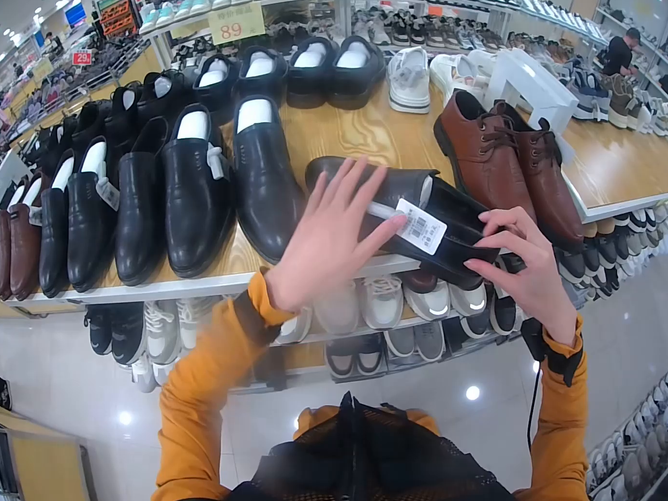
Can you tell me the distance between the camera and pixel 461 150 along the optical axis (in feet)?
1.336

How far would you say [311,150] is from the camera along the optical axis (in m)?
0.474

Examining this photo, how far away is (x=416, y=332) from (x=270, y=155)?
0.772 meters

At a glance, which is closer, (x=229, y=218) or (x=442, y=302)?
(x=229, y=218)

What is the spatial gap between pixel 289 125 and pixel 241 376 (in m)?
0.431

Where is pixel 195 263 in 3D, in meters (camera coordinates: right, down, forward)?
(-0.182, 0.018, 0.361)

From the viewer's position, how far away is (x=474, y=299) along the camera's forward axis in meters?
0.662

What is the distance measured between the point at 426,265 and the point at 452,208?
3.11 inches

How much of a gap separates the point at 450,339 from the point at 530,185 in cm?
92.7

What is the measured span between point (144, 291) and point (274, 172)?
243mm

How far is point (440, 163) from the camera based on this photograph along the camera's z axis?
455 mm

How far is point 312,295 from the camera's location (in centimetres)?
28.8

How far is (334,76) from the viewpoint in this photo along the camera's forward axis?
0.476 metres

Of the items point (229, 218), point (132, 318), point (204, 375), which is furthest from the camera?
point (132, 318)

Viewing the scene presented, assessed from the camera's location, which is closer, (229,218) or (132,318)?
(229,218)

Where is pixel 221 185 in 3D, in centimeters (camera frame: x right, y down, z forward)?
(-16.1, -9.2, 39.7)

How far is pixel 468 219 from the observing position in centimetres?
33.8

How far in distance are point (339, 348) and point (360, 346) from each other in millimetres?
72

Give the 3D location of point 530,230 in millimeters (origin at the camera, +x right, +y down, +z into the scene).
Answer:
(202, -19, 259)

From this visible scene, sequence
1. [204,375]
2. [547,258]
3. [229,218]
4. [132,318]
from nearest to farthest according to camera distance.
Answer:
[547,258] → [204,375] → [229,218] → [132,318]

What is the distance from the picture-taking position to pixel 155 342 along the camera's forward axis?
61.7 cm

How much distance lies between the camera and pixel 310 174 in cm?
40.1

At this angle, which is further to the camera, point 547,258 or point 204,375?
point 204,375
